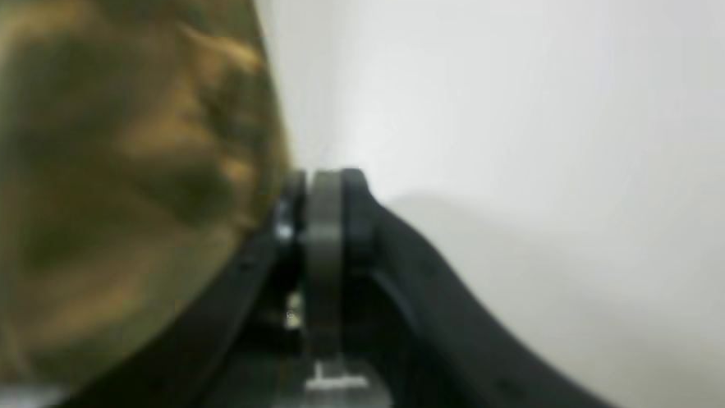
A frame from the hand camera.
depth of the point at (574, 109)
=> 10.8 centimeters
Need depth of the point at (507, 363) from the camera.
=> 6.2 centimeters
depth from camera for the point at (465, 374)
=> 5.9 centimeters
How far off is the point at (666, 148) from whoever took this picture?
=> 9.9 centimeters
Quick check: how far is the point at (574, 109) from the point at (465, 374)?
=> 7.5 centimeters
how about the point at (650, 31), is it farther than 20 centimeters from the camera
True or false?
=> false
